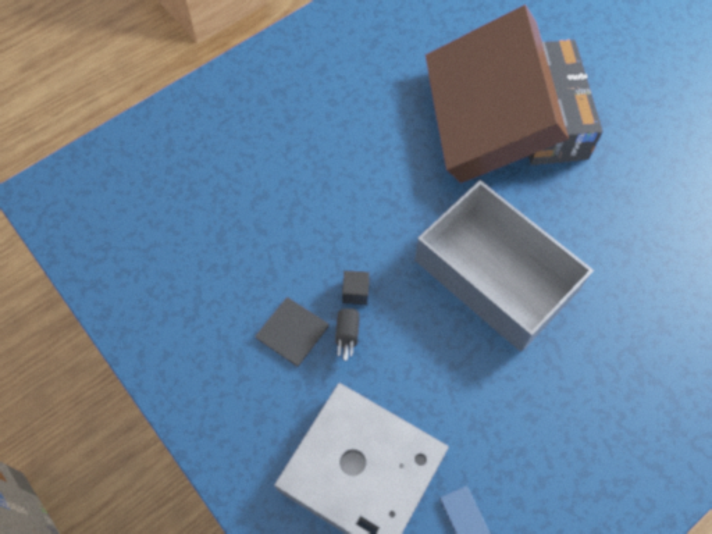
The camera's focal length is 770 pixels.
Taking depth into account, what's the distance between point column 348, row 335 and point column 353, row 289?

5.6 centimeters

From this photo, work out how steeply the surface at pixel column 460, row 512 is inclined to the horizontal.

0°

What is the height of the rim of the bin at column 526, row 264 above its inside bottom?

5.2 centimeters

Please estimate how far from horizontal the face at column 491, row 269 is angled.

0°

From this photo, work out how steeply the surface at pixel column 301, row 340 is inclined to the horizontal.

0°

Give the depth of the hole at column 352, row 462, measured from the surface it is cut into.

1.8 centimeters

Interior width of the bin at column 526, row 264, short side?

9.8 centimeters

